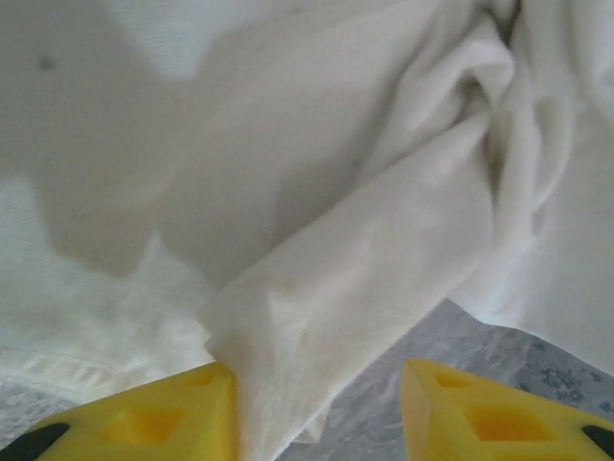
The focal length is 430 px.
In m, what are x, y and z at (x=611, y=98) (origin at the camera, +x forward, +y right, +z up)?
(0.144, 0.106, 0.046)

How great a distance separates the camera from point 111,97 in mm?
91

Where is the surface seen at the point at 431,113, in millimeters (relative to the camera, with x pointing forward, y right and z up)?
(163, 48, 45)

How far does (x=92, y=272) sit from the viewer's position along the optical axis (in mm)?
101

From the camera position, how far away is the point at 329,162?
143 millimetres

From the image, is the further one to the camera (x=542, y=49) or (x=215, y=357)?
(x=542, y=49)

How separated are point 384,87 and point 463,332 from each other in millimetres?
203

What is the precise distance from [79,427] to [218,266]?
0.065 metres

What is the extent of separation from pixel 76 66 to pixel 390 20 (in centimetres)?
9.9

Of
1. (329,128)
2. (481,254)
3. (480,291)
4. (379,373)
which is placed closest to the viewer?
(329,128)

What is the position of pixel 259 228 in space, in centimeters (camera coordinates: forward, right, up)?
(13.2, -1.5, 0.1)

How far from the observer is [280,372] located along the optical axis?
95 millimetres

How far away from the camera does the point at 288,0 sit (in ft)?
0.365

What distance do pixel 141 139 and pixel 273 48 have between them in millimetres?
43

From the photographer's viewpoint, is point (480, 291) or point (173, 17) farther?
point (480, 291)

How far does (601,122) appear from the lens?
0.156 meters

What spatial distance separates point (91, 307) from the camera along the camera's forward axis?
104 millimetres

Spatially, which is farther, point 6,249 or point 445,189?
point 445,189

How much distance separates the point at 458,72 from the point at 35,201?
0.471 ft

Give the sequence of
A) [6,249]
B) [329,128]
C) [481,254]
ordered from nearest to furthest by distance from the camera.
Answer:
[6,249] < [329,128] < [481,254]

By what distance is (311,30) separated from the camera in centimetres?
11.9

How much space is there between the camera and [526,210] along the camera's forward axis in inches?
6.65

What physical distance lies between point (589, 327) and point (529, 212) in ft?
0.240
